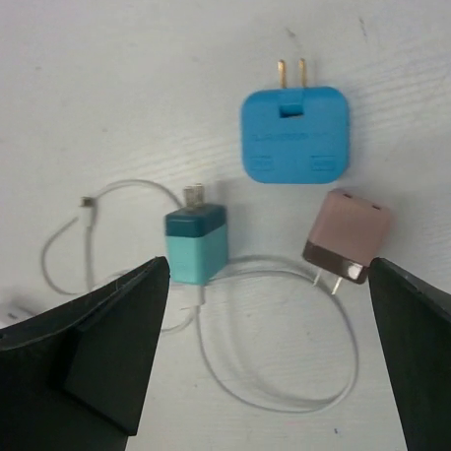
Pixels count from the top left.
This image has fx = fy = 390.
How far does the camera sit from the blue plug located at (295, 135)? 22.8 centimeters
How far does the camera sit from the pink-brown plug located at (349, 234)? 22.0 centimeters
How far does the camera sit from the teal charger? 23.5 centimeters
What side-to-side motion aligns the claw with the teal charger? Left: 4.5 centimeters
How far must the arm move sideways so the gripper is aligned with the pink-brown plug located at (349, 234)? Right: 4.5 centimeters
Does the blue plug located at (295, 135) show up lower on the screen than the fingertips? No
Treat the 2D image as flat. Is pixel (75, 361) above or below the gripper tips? Below
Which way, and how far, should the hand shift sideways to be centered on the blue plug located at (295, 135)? Right: 1.5 centimeters
